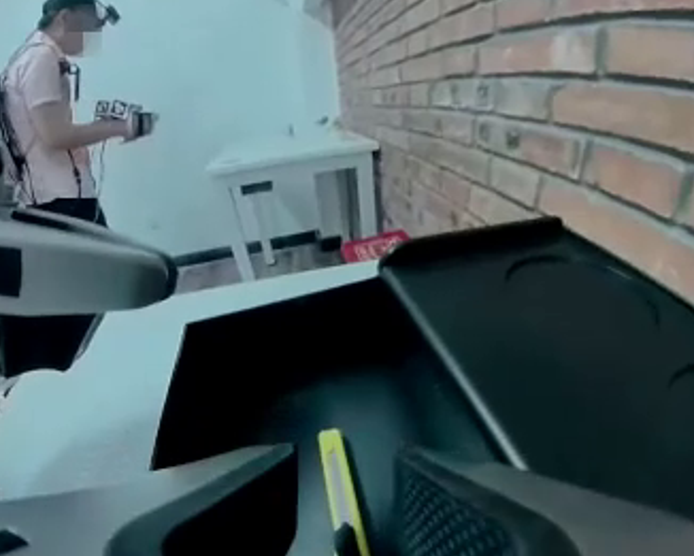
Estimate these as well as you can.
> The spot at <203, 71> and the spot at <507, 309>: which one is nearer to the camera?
The spot at <507, 309>.
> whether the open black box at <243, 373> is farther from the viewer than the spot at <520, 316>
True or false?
True.
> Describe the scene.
A gripper reaches into an open black box on a white surface, with a slim object that looks like a utility knife between its jaws. Behind it, a person stands on the left holding a device, and a small table stands near a brick wall.
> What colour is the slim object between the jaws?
It is mostly yellow.
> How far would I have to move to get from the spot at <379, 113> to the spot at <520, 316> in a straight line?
Approximately 1.0 m.
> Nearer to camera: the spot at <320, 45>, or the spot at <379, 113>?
The spot at <379, 113>.
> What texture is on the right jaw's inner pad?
A fine raised grid
